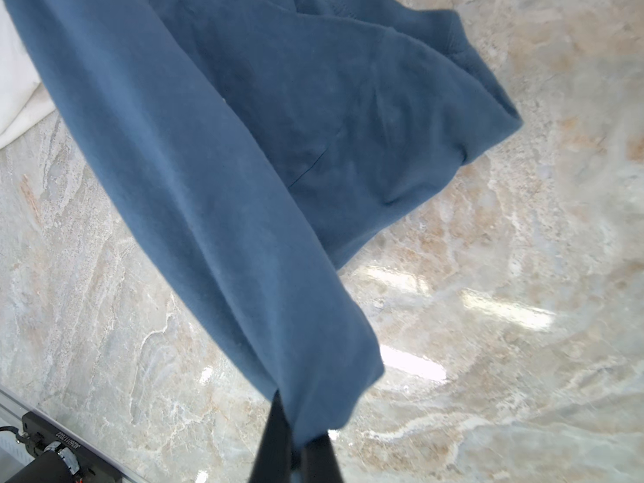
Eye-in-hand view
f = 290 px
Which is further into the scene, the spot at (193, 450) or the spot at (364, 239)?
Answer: the spot at (193, 450)
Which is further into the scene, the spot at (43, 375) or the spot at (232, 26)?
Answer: the spot at (43, 375)
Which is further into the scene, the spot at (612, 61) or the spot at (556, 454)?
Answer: the spot at (556, 454)
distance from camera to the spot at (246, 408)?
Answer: 280 millimeters
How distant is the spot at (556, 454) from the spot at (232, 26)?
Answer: 342 millimeters
